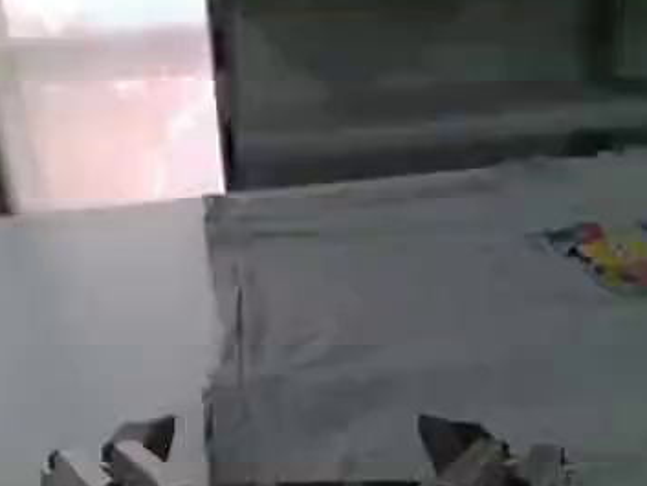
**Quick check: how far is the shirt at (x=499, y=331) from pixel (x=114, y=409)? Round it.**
I get 23 cm.

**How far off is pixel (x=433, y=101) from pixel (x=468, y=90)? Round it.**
13 cm or so.

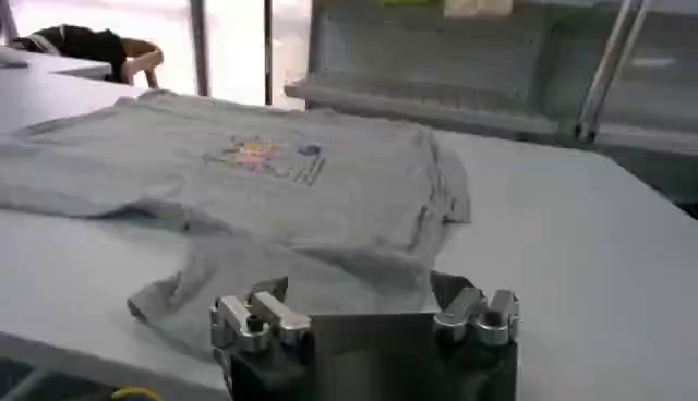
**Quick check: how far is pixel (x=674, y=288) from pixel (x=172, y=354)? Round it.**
I get 39 cm.

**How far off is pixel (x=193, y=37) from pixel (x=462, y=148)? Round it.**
180 cm or so.

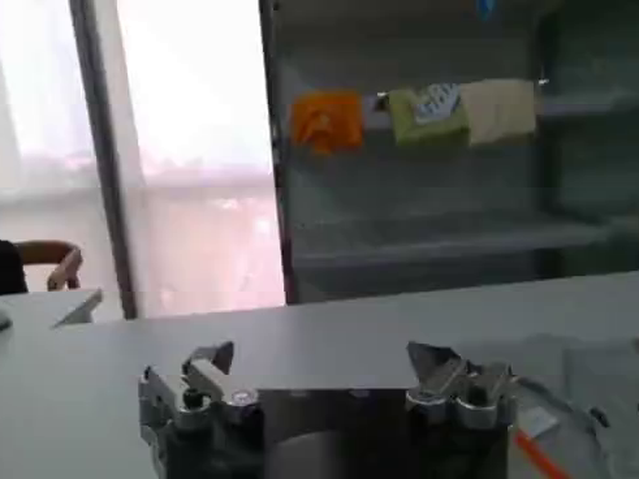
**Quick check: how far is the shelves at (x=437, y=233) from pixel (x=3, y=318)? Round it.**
I get 111 cm.

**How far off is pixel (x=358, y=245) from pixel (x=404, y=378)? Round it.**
84 cm or so.

